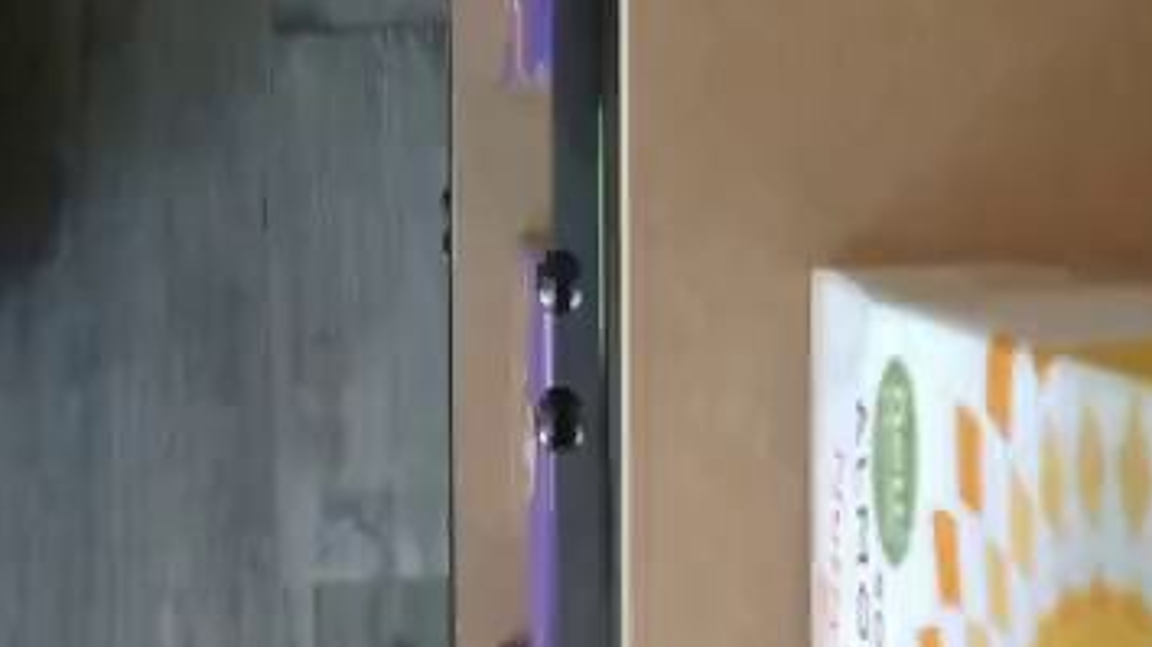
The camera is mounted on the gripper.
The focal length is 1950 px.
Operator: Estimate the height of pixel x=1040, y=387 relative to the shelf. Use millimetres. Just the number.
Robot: 97
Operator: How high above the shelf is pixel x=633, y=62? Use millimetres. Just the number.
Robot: 0
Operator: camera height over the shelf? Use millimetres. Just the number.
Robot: 242
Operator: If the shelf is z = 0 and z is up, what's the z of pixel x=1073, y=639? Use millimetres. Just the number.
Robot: 104
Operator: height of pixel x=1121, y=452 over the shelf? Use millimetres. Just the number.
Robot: 115
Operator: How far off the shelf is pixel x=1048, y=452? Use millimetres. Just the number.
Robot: 99
